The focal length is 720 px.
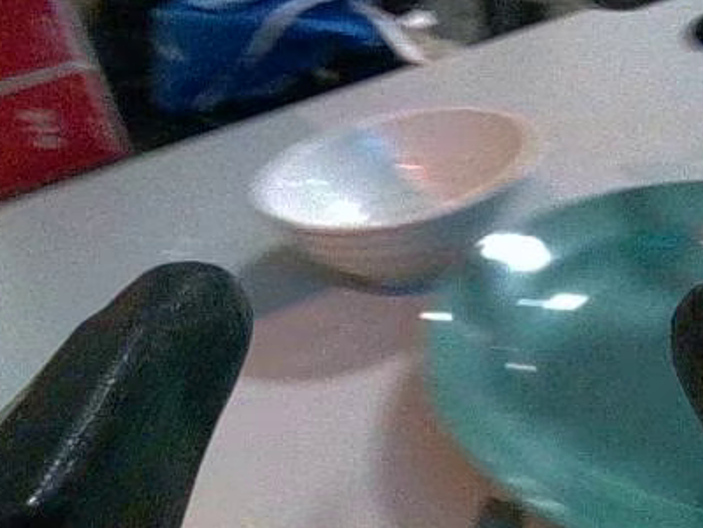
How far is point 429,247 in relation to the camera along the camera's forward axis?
350mm

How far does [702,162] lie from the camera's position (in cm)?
43.8

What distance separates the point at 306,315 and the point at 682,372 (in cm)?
30.2

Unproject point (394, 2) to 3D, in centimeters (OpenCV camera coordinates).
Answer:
(6.5, -39.5, 105.9)

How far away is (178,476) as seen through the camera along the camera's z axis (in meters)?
0.082

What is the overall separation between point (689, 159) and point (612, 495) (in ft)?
0.961

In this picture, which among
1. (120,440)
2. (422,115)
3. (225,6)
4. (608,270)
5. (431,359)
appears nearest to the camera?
(120,440)

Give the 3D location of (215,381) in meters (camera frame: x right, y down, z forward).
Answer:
(-0.017, 0.015, 0.091)

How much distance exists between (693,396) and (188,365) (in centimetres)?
6.8

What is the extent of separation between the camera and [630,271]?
0.332 metres

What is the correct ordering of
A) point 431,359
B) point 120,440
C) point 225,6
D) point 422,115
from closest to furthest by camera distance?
point 120,440, point 431,359, point 422,115, point 225,6

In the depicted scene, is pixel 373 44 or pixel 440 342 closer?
pixel 440 342

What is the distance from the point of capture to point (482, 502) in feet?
0.839

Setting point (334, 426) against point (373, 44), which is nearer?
point (334, 426)

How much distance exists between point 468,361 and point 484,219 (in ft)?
0.281

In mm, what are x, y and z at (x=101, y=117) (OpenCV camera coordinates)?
(-267, -157, 772)

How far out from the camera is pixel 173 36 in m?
0.841

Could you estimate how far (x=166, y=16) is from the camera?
848 mm

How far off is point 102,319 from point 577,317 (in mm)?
271

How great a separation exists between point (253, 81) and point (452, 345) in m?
0.639

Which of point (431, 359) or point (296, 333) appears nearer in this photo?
point (431, 359)

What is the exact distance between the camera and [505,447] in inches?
9.73

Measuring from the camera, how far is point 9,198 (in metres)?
0.750
